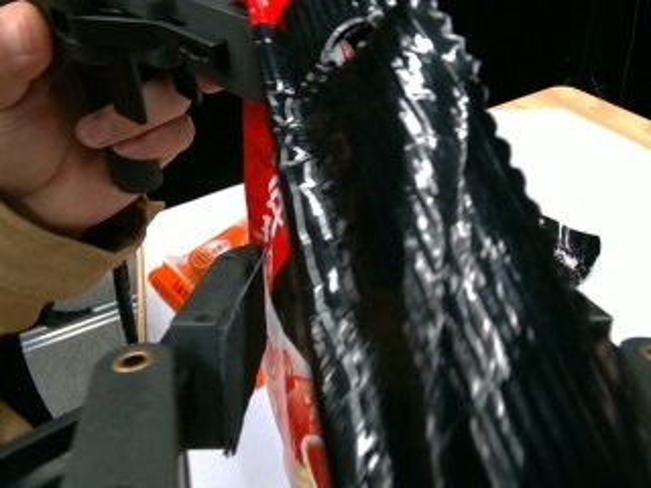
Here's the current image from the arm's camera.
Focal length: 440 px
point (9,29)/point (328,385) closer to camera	point (328,385)
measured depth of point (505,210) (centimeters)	6.1
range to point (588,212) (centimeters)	38.1
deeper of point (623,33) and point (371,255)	point (623,33)
